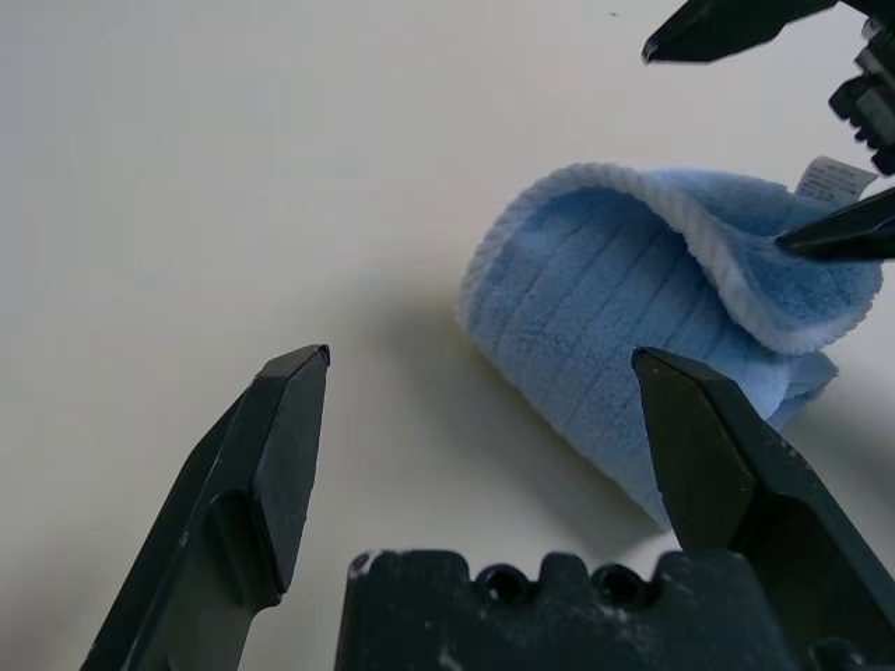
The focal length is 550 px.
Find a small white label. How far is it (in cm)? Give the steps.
Position in the image: (835, 176)
Edge pixels: (829, 203), (843, 164)
Size in the image = sqrt((843 - 829)^2 + (203 - 164)^2) = 41 px
True size: about 1.4 cm
Depth = focal length * true size / size in the image = 550 * 1.4 / 41 = 18.8 cm
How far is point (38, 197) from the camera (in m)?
0.243
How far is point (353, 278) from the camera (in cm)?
24.8
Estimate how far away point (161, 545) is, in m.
0.069
